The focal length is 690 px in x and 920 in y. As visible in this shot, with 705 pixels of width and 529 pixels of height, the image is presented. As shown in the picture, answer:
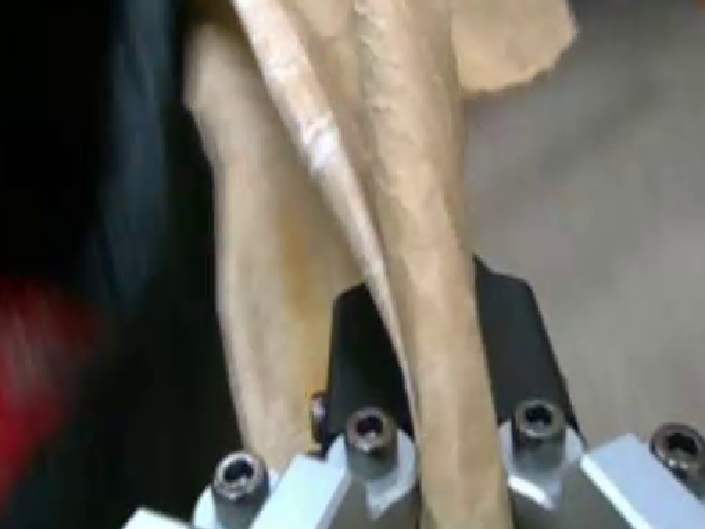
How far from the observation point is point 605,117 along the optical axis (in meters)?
0.84

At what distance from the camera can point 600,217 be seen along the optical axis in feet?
2.28

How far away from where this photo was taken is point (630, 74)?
0.90 metres

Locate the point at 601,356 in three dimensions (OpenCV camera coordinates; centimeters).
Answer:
(20.3, 5.5, 55.6)

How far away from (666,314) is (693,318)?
0.02m

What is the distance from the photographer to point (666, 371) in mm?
525

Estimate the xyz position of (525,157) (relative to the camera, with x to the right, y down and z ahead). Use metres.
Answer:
(0.210, -0.098, 0.819)

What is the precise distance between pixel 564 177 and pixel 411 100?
0.69 metres

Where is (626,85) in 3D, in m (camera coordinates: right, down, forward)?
(0.363, -0.178, 0.882)

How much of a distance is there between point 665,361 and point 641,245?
0.442ft

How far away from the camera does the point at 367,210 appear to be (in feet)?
0.36

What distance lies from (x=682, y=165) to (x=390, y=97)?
2.295ft

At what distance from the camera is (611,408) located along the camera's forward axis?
0.51m

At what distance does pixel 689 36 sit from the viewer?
926mm

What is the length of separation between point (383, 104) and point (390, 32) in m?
0.01

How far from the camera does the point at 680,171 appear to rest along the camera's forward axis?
2.327ft

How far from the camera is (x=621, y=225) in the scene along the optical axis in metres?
0.67
